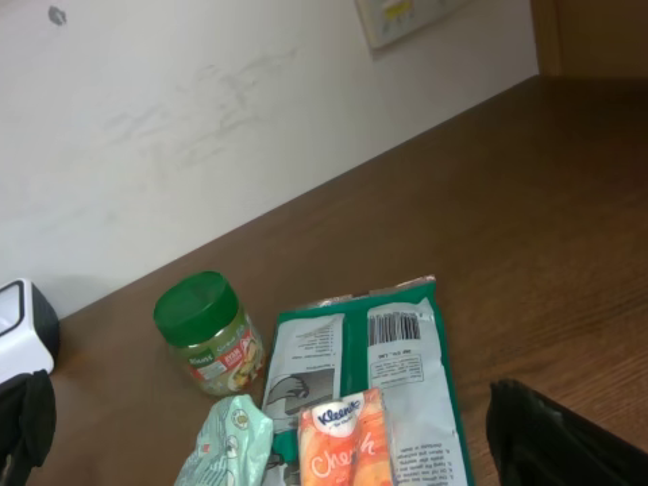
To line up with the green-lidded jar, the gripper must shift left.
